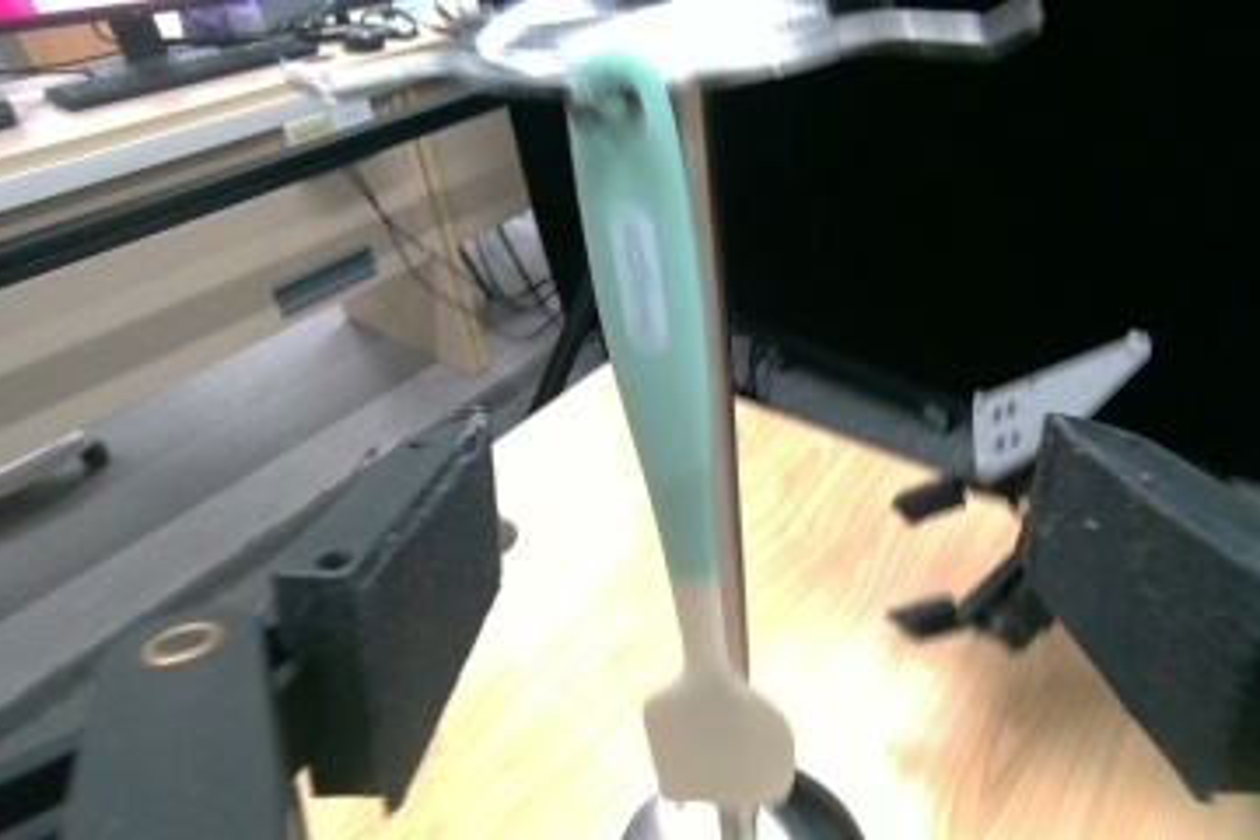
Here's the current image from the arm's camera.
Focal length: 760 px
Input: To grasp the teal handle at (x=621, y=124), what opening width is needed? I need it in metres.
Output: 0.016m.
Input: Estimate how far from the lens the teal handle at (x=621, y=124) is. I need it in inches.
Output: 4.2in.
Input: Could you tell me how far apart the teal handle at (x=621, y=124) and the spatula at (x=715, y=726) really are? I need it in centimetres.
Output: 14.3cm.
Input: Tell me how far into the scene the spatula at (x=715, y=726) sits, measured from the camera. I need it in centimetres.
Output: 18.6cm.
